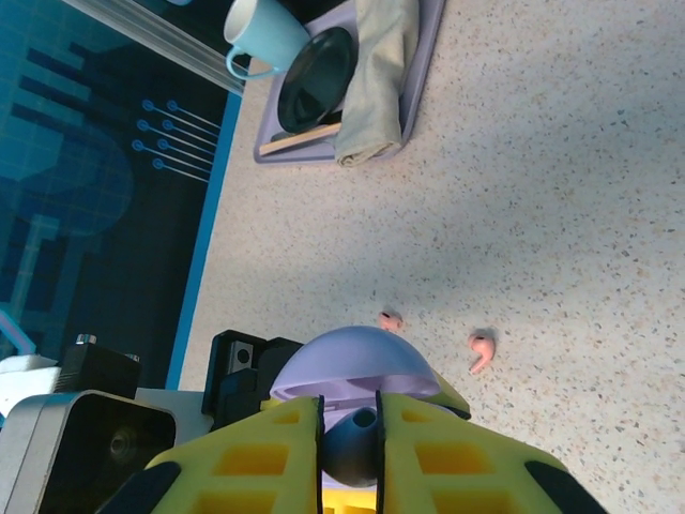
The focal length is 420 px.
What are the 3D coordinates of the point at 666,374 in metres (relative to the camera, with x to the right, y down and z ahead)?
(0.196, 0.069, 0.252)

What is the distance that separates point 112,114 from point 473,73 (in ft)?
1.913

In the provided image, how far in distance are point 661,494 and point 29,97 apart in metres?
0.832

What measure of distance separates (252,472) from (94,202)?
723 millimetres

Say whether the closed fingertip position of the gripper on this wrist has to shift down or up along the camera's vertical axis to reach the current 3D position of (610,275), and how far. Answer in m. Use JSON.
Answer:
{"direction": "up", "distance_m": 0.025}

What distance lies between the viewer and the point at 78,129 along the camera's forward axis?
0.651m

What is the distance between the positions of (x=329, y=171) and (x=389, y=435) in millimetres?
481

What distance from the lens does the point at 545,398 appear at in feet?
0.972

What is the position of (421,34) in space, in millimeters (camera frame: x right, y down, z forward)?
(84, -247, 453)

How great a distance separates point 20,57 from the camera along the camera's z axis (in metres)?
0.601

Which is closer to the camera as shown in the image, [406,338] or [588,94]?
[588,94]

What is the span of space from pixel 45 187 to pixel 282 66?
15.72 inches

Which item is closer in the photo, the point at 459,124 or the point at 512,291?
the point at 512,291

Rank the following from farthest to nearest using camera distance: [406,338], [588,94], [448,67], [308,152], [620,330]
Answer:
1. [308,152]
2. [448,67]
3. [406,338]
4. [588,94]
5. [620,330]

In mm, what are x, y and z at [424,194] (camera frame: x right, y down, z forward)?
(79, -66, 414)

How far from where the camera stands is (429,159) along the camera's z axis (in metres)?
0.419

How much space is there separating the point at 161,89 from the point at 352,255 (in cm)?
52.3

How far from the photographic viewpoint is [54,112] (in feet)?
2.063

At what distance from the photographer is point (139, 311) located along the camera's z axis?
0.719 m

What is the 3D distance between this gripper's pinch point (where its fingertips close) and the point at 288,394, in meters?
0.029

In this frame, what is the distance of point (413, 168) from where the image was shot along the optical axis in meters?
0.431

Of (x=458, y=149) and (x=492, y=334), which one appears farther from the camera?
(x=458, y=149)

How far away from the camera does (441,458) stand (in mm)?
71

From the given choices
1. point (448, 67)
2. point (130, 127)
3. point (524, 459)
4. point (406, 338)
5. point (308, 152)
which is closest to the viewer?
point (524, 459)

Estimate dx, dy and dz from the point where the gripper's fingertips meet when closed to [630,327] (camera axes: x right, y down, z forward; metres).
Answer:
(0.185, 0.008, 0.177)

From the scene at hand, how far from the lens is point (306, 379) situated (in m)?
0.112

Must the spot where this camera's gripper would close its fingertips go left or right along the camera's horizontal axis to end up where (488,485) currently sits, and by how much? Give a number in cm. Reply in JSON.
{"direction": "right", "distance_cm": 1.8}
